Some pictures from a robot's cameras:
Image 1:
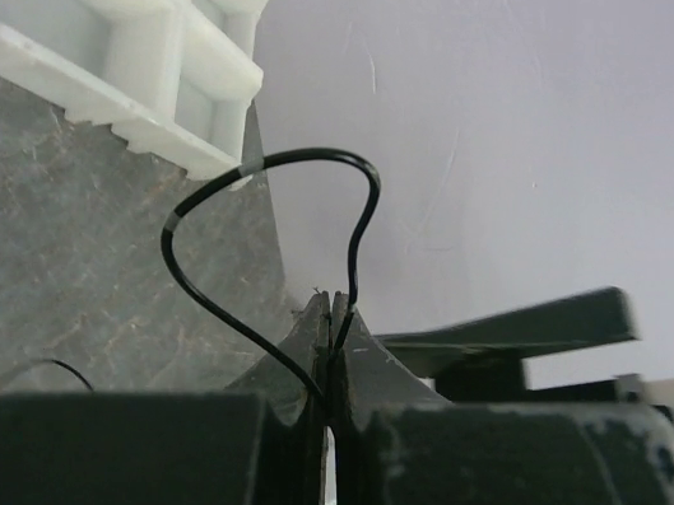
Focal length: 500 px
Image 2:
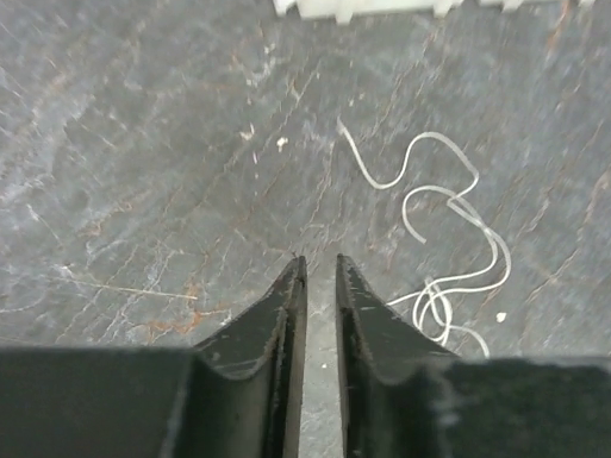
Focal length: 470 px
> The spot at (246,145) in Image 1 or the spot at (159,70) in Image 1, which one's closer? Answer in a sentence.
The spot at (159,70) in Image 1 is nearer.
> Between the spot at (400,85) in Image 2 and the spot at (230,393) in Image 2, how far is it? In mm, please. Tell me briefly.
Somewhere around 355 mm.
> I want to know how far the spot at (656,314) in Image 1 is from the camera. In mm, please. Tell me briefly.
650 mm from the camera.
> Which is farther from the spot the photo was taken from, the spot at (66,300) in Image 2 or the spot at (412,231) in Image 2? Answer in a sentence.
It's the spot at (412,231) in Image 2.
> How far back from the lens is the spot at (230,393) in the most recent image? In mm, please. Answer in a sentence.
The camera is 44 mm from the spot at (230,393) in the most recent image.
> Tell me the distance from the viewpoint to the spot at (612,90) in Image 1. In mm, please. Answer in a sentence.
That's 584 mm.
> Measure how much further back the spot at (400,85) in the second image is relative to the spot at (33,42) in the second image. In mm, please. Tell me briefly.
Around 50 mm, I think.
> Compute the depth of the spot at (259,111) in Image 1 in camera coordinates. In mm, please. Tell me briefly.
Roughly 753 mm from the viewpoint.
